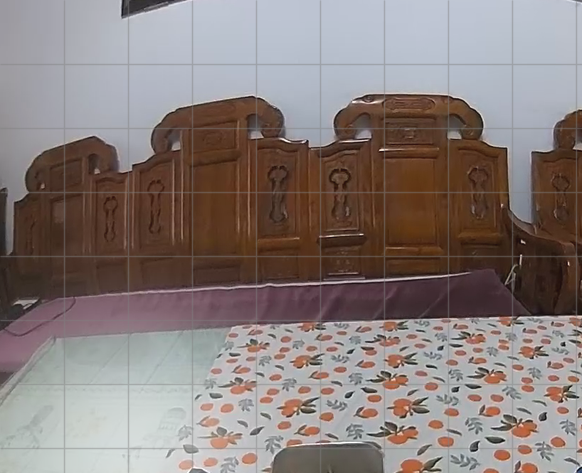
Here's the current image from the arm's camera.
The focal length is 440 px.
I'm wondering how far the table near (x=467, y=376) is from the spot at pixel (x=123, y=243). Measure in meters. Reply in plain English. Straight-line distance, the spot at pixel (x=123, y=243) to the table near (x=467, y=376): 1.45 meters.
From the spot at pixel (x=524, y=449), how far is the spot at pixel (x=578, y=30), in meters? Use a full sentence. The straight-line distance between the spot at pixel (x=524, y=449) and the spot at pixel (x=578, y=30) is 1.63 meters.
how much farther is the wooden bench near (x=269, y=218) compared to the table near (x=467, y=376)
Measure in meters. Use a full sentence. In this image, the wooden bench near (x=269, y=218) is behind the table near (x=467, y=376) by roughly 0.94 meters.
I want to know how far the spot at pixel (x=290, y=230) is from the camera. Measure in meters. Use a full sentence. Along the camera's viewing axis, the spot at pixel (x=290, y=230) is 1.57 meters out.
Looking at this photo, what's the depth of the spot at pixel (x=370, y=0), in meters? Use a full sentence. The depth of the spot at pixel (x=370, y=0) is 1.46 meters.
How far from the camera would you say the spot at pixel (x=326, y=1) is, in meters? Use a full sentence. The distance from the camera to the spot at pixel (x=326, y=1) comes out to 1.49 meters.
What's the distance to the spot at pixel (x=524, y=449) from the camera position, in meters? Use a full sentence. The distance from the camera to the spot at pixel (x=524, y=449) comes out to 0.45 meters.
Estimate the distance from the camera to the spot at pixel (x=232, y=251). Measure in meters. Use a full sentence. In this image, the depth of the spot at pixel (x=232, y=251) is roughly 1.60 meters.
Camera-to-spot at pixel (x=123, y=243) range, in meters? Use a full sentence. Measured from the camera, the spot at pixel (x=123, y=243) is 1.69 meters away.
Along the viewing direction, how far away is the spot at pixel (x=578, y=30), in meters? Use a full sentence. The image puts the spot at pixel (x=578, y=30) at a depth of 1.32 meters.
